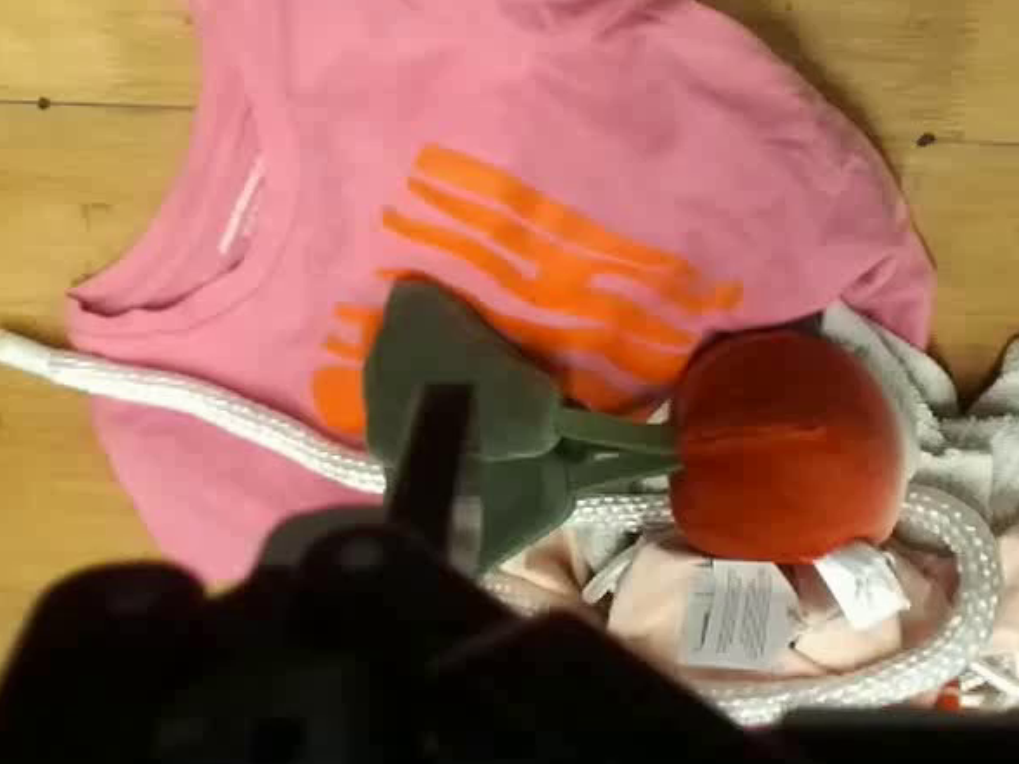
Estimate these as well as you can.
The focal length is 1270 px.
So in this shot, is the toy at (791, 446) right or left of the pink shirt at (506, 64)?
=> right
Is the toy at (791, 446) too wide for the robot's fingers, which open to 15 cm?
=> No
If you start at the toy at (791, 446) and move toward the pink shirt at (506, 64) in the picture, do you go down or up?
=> up
